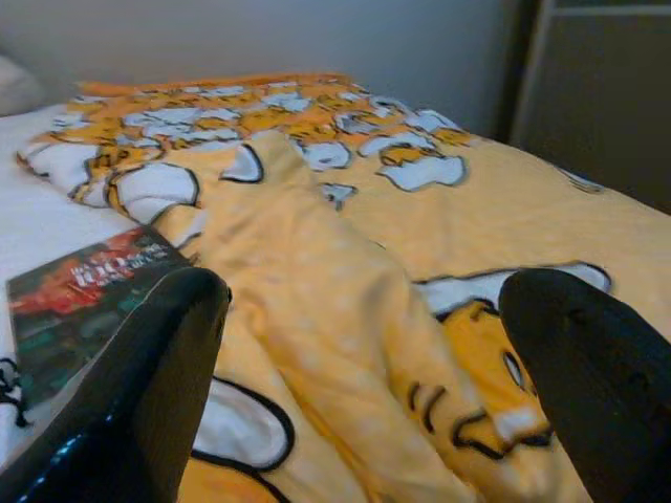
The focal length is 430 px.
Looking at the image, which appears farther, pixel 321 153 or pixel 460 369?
pixel 321 153

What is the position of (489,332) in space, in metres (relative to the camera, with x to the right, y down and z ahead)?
(0.115, 0.063, 0.319)

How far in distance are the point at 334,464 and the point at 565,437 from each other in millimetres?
180

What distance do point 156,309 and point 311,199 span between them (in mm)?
309

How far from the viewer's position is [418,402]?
0.826 feet

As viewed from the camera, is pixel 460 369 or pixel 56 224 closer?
pixel 460 369

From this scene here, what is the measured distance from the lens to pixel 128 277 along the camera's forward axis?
0.365 meters

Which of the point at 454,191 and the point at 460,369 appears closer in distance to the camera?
the point at 460,369

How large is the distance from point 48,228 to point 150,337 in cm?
53.4

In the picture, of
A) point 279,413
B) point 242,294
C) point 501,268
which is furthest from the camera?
point 501,268

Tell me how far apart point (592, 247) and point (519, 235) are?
68 mm

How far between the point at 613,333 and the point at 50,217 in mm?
612

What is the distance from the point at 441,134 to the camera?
2.483ft

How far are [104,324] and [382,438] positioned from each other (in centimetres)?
21.9

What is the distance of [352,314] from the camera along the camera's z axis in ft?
0.870

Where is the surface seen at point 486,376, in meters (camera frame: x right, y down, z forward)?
(0.101, 0.085, 0.284)

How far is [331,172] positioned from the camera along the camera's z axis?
0.613 metres

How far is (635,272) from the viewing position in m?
0.380

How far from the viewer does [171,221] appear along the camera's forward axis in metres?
0.447

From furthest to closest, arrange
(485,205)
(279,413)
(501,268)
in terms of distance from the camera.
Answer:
1. (485,205)
2. (501,268)
3. (279,413)

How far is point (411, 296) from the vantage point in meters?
0.294

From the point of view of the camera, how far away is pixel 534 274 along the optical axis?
0.303 feet

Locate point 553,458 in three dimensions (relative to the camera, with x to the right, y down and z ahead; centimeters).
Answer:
(11.9, 11.5, 23.3)
